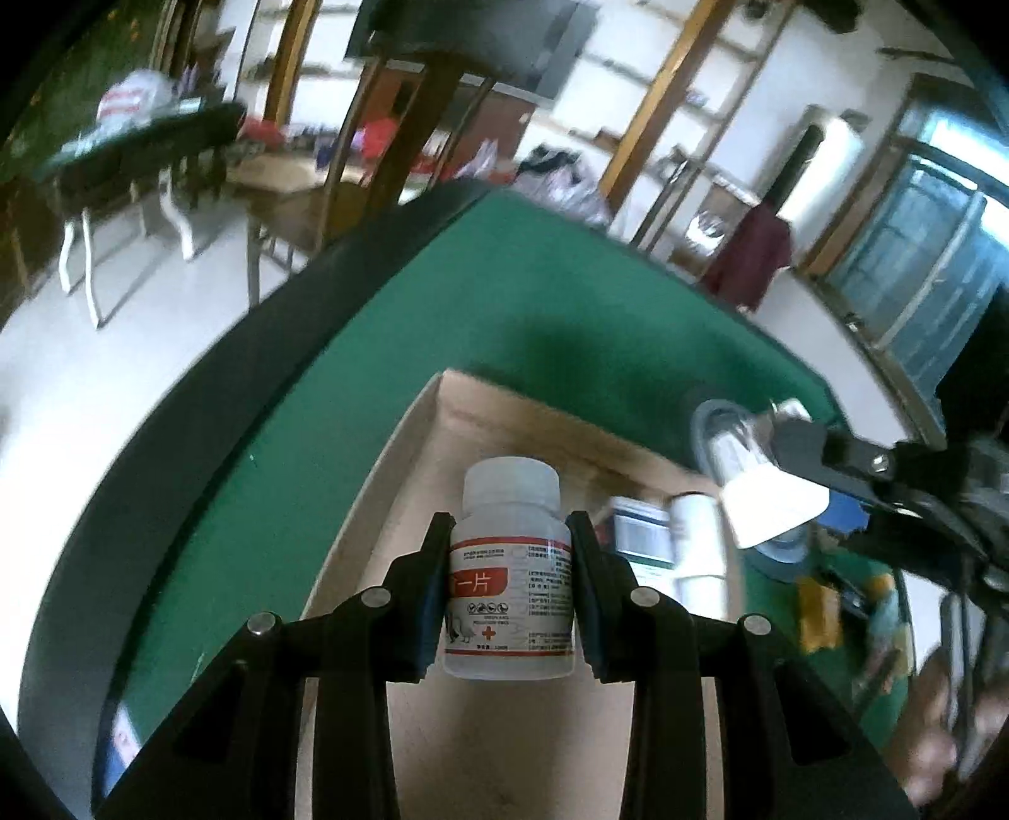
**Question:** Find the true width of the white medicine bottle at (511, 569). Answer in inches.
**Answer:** Around 1.2 inches.

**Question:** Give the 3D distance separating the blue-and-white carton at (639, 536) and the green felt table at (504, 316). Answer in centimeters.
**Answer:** Around 20.2 centimeters.

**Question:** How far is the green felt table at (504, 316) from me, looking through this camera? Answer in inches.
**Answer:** Around 11.8 inches.

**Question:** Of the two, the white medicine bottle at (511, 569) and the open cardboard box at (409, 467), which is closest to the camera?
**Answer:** The white medicine bottle.

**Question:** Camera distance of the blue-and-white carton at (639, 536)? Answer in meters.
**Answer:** Around 0.164 meters.

